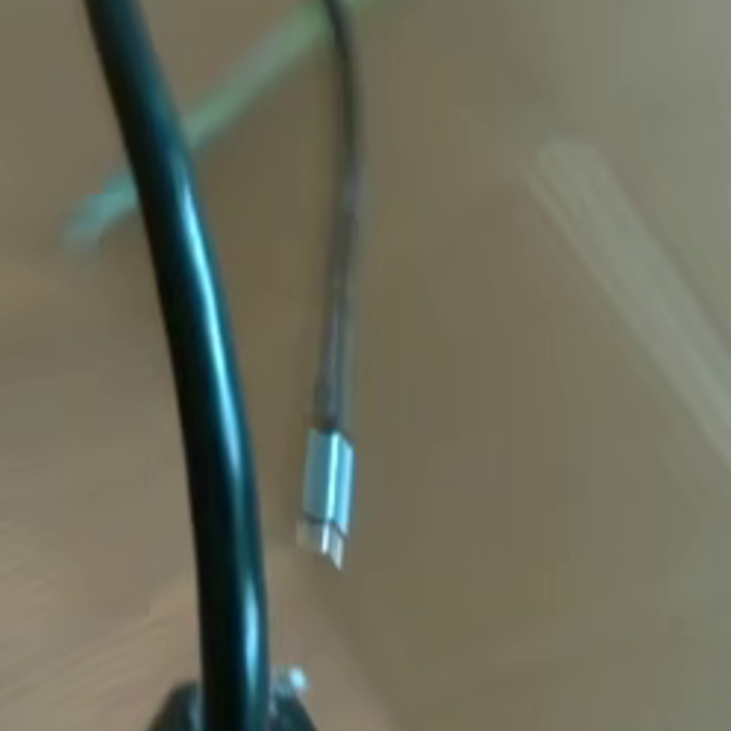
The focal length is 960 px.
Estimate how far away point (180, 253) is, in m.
0.095
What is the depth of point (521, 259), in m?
0.852
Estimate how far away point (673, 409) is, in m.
0.813
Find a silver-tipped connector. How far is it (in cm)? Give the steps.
Position in the image: (333, 453)
Edges: (322, 551), (333, 429)
Size in pixels = sqrt((333 - 322)^2 + (551 - 429)^2) = 122 px
Physical size: about 13.1 cm
Distance from the camera = focal length * physical size / size in pixels = 960 * 13.1 / 122 = 103.1 cm
